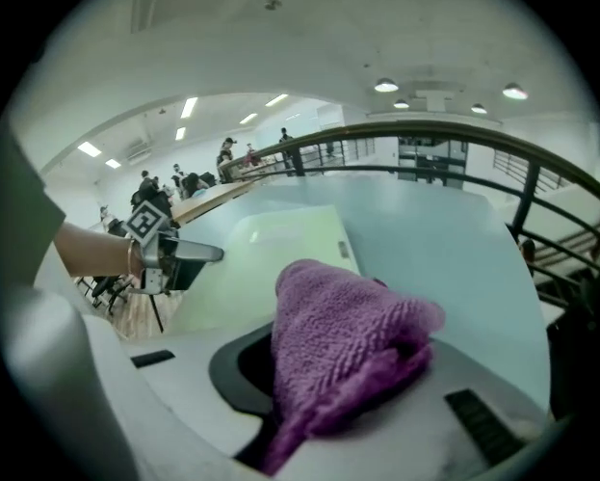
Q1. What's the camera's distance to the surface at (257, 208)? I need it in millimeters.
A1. 610 mm

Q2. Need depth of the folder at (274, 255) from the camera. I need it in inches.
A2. 7.6 in

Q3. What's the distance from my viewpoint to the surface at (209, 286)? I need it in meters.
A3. 0.172 m

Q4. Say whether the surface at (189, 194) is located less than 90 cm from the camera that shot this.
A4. no

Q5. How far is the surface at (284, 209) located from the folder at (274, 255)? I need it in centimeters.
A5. 37.0 cm

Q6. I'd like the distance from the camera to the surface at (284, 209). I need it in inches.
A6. 21.1 in

